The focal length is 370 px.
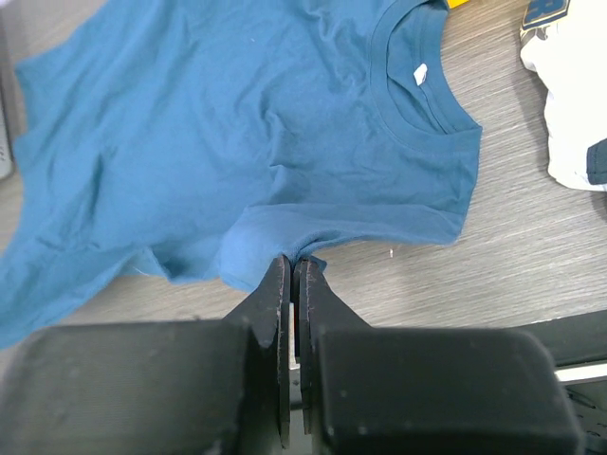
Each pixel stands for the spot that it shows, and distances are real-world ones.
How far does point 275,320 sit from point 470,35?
40.3 cm

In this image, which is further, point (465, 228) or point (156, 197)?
point (156, 197)

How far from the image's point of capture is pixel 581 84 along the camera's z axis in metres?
0.286

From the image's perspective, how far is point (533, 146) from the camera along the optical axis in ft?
1.140

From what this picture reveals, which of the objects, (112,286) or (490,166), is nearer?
(490,166)

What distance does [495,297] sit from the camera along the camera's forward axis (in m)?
0.348

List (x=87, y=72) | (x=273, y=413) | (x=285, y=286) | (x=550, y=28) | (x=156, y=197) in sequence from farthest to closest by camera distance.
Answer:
(x=87, y=72) → (x=156, y=197) → (x=550, y=28) → (x=285, y=286) → (x=273, y=413)

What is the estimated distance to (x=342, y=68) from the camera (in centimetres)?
40.4

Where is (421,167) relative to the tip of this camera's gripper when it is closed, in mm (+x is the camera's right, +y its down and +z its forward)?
(119, -77, 219)

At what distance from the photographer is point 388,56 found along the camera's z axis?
382 mm

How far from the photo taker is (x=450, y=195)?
14.21 inches

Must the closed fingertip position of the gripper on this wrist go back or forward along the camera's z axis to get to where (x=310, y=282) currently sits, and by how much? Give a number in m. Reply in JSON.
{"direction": "back", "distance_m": 0.033}

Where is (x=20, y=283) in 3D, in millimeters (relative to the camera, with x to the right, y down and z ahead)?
(-422, 84, 545)

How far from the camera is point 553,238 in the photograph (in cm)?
33.6

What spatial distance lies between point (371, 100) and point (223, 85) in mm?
195

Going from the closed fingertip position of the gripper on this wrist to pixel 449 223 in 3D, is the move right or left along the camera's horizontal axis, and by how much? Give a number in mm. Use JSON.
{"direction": "right", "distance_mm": 139}

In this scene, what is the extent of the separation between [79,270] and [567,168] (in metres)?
0.594

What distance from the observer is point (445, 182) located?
1.186ft

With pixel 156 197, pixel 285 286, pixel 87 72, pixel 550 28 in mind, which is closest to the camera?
pixel 285 286

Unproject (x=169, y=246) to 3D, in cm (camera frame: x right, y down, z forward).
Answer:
(-17.4, 2.6, 47.6)

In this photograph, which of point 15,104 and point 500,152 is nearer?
point 500,152

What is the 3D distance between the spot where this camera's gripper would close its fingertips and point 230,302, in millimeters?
317

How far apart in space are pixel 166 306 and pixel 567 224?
0.454 metres

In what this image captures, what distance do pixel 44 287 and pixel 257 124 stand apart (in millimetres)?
403

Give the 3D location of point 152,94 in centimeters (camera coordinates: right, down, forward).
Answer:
(-20.9, -18.2, 50.6)

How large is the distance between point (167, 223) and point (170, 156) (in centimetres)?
8.8

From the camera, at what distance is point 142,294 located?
494 millimetres
